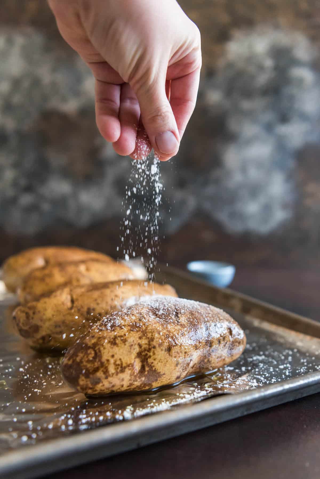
How much more depth does the blue bowl at x=213, y=272 have than the oiled potato at x=152, y=346?
A) 28.9 cm
B) 14.3 cm
A
Please give distance of the oiled potato at x=152, y=346 from the blue bowl at x=213, y=272.
A) 58.6 cm
B) 29.8 cm
B
Tell me how far it is between the spot at pixel x=0, y=133 and the spot at pixel x=202, y=106.
A) 30.5 cm
B) 14.2 cm
A
Is the separation between the spot at pixel x=202, y=106 and the camera under 43 cm?
A) Yes
B) No
B
